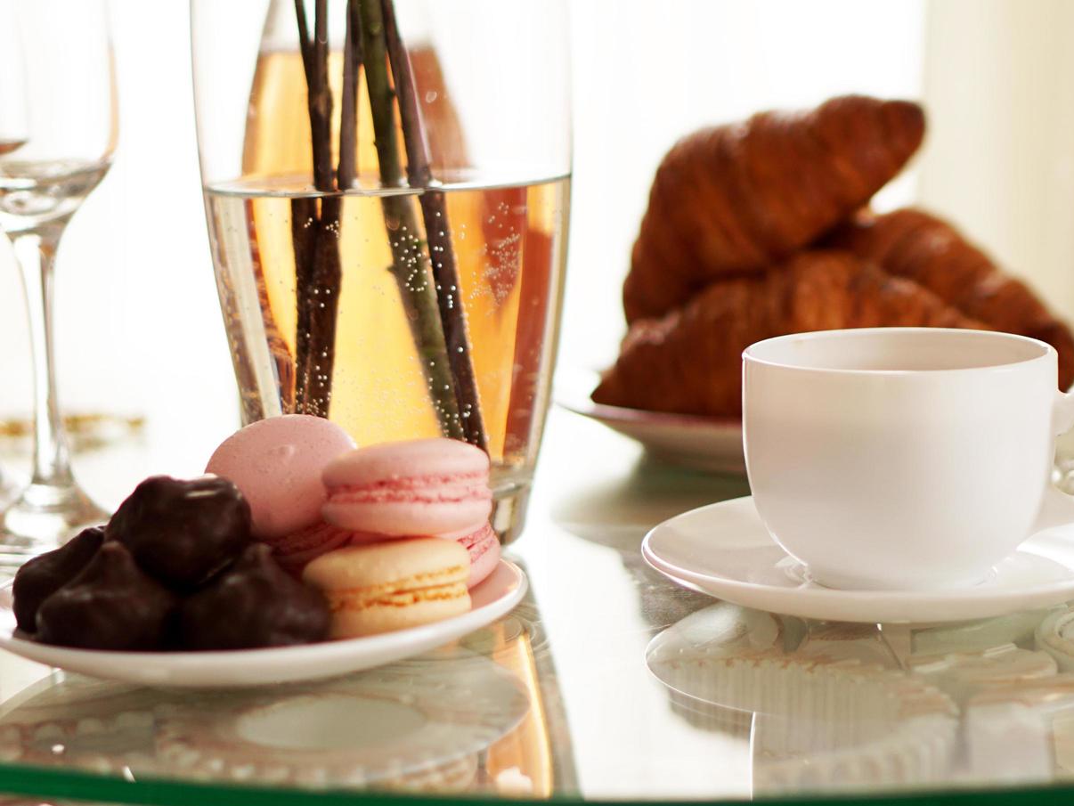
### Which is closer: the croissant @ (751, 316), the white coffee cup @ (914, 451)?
That would be the white coffee cup.

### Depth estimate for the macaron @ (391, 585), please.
0.604 metres or so.

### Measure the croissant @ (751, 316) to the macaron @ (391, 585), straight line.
I'd say 0.283 metres.

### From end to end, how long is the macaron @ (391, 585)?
around 0.042 metres

